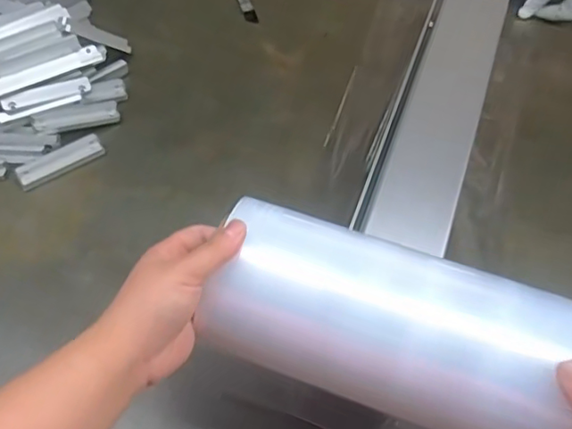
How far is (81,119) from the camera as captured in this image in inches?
26.13

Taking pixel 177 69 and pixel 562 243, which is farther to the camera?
pixel 177 69

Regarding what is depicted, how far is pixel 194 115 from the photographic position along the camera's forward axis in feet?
2.319

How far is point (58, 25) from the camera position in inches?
26.23

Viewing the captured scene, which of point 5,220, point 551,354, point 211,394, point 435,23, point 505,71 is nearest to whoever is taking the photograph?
point 551,354

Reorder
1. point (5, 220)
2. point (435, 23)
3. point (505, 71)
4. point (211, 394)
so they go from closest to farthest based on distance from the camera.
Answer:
1. point (211, 394)
2. point (5, 220)
3. point (435, 23)
4. point (505, 71)

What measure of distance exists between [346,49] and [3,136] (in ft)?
1.469

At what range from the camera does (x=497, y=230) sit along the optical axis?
64.4 centimetres

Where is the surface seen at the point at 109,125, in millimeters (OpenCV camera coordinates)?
(-211, -106, 679)

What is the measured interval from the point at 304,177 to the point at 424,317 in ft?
1.065

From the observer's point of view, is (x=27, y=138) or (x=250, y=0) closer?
(x=27, y=138)

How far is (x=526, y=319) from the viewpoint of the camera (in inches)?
14.05

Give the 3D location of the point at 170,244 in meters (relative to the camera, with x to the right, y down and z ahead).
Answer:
(-0.075, 0.020, 0.371)

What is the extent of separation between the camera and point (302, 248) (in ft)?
1.271

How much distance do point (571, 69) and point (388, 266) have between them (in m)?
0.567

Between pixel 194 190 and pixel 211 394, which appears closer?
pixel 211 394

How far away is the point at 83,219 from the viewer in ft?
1.985

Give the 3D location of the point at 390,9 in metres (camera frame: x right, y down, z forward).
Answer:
(0.145, -0.287, 0.831)

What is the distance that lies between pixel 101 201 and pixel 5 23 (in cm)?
24.4

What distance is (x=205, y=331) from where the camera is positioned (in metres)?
0.381

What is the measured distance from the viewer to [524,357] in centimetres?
34.3

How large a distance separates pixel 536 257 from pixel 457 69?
218 mm

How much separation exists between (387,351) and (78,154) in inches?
17.27
